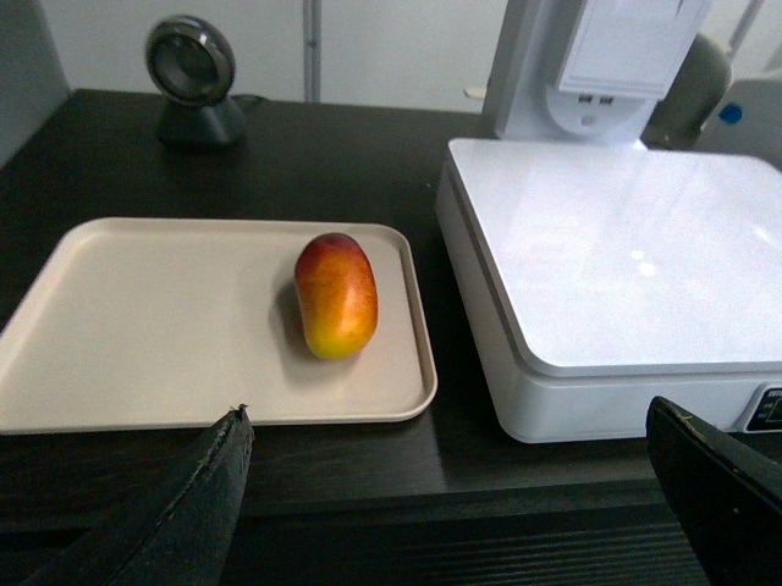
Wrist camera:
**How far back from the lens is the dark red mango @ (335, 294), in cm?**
Around 34.8 cm.

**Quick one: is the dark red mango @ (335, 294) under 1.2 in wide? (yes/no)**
No

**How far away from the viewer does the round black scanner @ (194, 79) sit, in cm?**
Looks like 54.4 cm.

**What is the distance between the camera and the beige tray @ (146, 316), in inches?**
That's 15.0 in.

